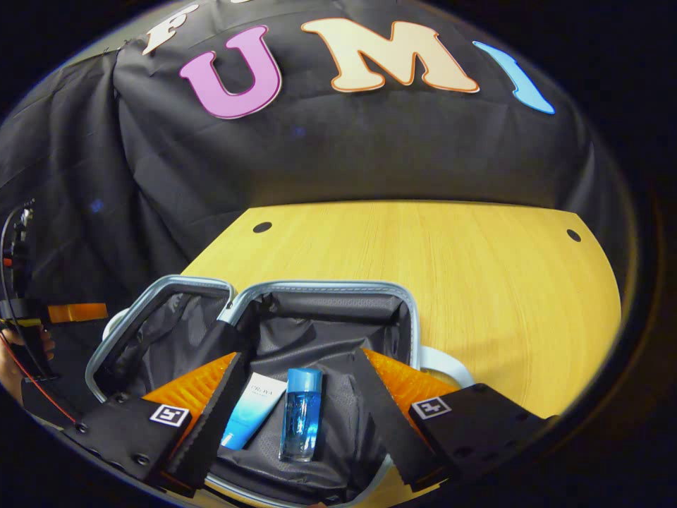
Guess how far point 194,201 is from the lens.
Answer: The depth is 65.2 cm.
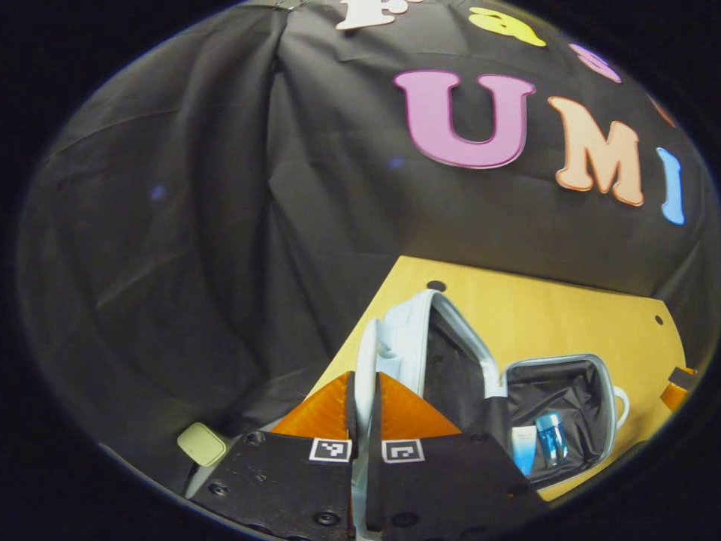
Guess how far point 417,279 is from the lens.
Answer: The depth is 72.0 cm.
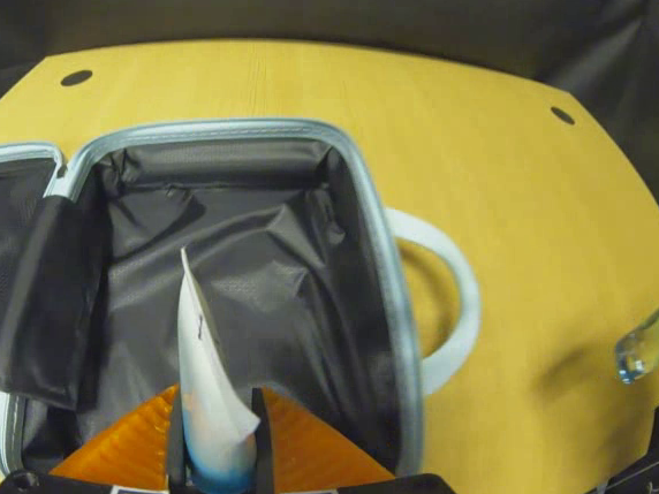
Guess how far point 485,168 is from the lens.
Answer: The depth is 41.8 cm.
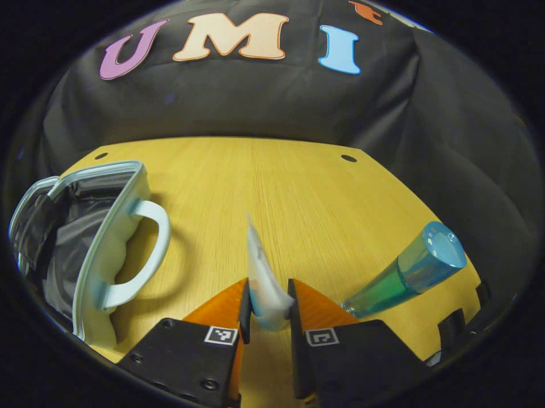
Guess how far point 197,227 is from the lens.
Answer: The depth is 22.9 cm.
